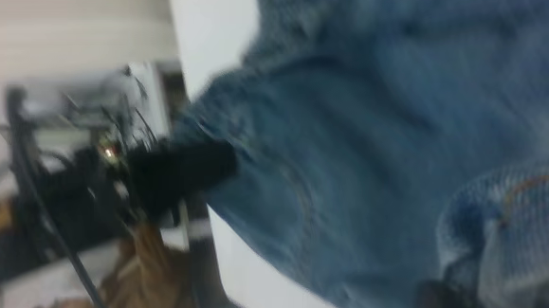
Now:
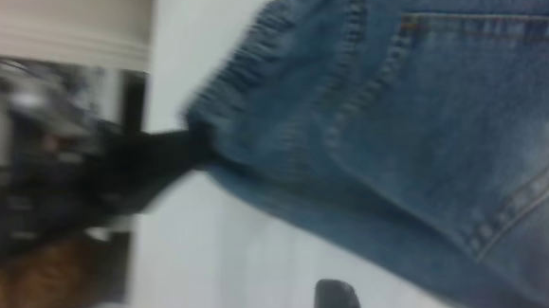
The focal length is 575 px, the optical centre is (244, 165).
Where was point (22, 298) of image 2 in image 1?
out of view
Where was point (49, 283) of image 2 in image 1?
[149, 307]
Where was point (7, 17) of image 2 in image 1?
[48, 34]
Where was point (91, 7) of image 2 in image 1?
[115, 9]
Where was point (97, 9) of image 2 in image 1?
[121, 11]
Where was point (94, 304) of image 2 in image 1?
out of view
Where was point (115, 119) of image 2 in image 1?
[168, 136]
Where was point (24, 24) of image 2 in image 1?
[64, 37]
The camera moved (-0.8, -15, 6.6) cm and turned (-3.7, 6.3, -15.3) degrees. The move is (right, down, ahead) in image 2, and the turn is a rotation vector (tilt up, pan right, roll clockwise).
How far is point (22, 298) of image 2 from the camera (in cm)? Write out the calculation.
Same point in image 1: out of view, so can't triangulate
Estimated depth: about 187.0 cm
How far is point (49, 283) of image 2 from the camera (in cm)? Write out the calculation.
Same point in image 1: (149, 307)
Lens distortion: small
With the camera's turn undone = (149, 307) rotated by (3.7, -6.3, 15.3) degrees = (55, 233)
Parallax in y = 233 - 283 = -50 px
Pixels from centre = 233 - 165 = 68 px
Depth = (focal length * move down - pixels from centre * move ahead) / parallax = (575 * (-15) - 68 * 6.6) / (-50) = (-8625 - 448.8) / (-50) = -9073.8 / (-50) = 181.5 cm
